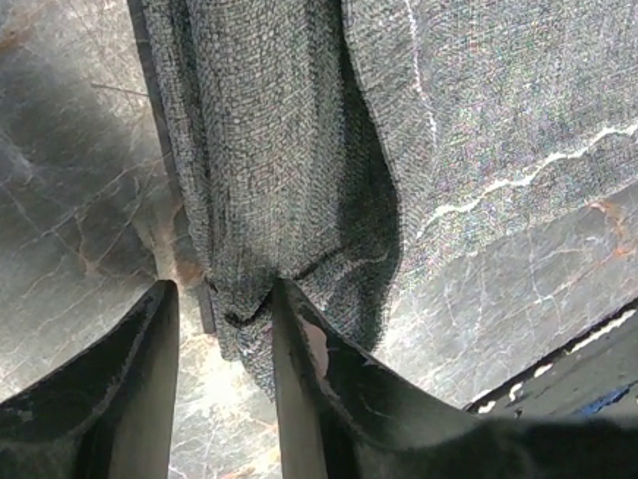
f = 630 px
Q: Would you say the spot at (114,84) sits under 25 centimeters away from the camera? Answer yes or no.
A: yes
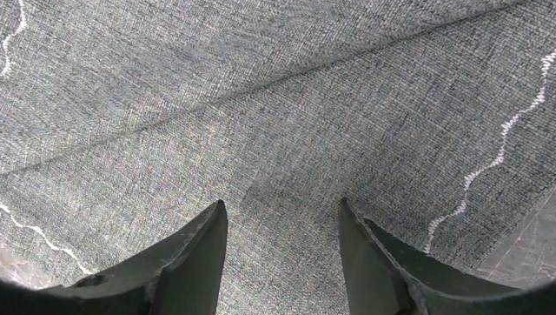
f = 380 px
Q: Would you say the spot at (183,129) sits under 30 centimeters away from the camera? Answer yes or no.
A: yes
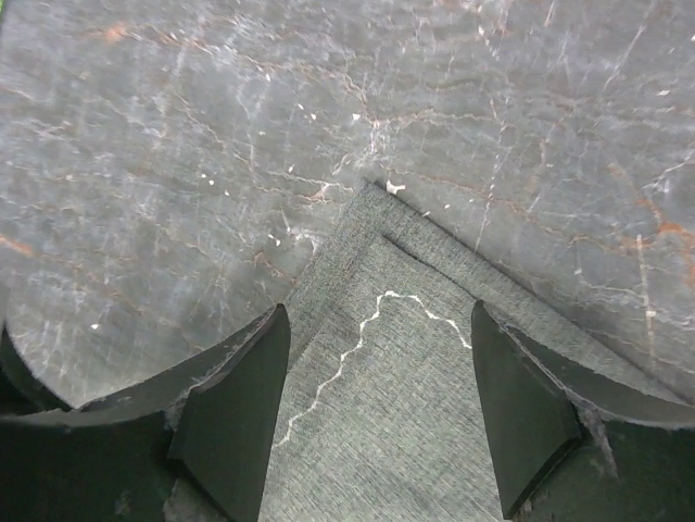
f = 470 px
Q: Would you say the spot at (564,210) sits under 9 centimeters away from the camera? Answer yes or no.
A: no
